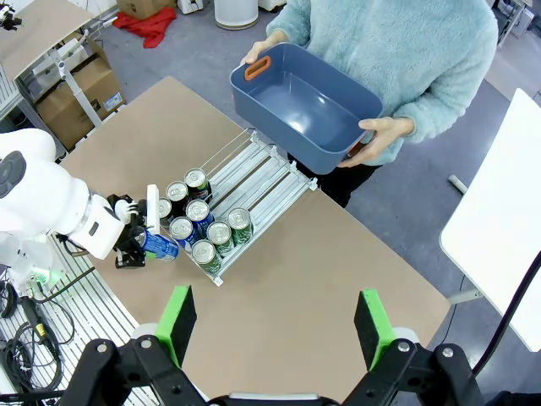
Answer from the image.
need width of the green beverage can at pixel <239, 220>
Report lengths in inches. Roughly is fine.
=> Approximately 2 inches
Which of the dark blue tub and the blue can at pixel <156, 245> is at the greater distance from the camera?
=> The dark blue tub
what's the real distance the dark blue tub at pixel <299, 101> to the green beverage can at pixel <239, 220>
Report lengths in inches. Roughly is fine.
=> Approximately 12 inches
